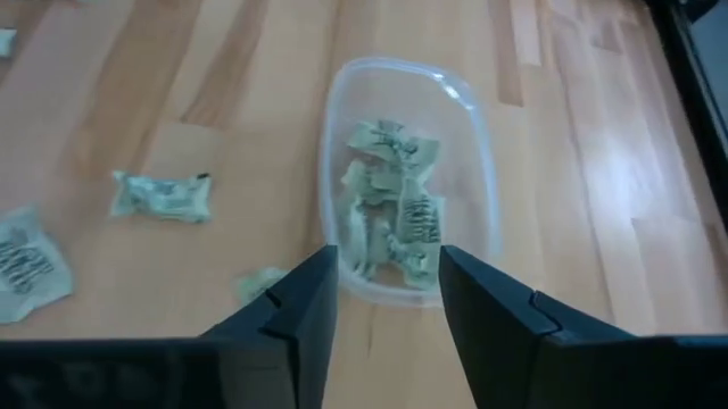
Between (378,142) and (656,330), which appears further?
(656,330)

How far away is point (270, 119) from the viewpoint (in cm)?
24.5

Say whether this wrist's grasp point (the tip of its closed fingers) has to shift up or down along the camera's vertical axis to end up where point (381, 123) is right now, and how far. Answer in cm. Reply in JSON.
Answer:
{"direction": "up", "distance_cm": 6.6}

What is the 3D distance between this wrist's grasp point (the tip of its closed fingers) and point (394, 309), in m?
0.116

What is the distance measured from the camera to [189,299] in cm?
19.2

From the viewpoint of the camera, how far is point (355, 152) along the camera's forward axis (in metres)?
0.232

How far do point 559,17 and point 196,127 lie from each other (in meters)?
0.362

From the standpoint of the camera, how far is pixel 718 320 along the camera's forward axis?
0.269 m

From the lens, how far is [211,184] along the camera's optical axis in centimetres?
21.9

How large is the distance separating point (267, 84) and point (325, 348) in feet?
0.694

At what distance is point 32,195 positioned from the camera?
19.3 centimetres

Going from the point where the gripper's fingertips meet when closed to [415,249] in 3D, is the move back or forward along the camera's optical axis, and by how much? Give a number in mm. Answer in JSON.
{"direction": "forward", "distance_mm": 90}

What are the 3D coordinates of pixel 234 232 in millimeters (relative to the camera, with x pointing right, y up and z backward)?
(-72, -16, -212)

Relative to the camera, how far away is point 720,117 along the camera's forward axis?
0.337 meters

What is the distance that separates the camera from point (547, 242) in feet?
0.856

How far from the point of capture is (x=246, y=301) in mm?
199

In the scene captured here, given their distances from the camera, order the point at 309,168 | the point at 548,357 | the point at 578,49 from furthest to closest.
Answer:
the point at 578,49 > the point at 309,168 > the point at 548,357

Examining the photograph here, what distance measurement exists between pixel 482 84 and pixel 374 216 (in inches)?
6.62

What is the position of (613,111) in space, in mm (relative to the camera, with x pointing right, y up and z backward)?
(230, 83, -333)

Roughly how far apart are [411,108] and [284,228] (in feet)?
0.415

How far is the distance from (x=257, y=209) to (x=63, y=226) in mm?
99

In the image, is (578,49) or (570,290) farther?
(578,49)

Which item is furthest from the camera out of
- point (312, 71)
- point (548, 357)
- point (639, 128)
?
point (639, 128)

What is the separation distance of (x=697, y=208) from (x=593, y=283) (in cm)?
14.4

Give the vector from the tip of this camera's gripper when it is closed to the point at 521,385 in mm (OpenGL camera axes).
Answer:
(17, -13, 46)

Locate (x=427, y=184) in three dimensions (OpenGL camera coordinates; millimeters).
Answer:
(45, 13, -255)

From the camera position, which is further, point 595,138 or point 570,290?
point 595,138
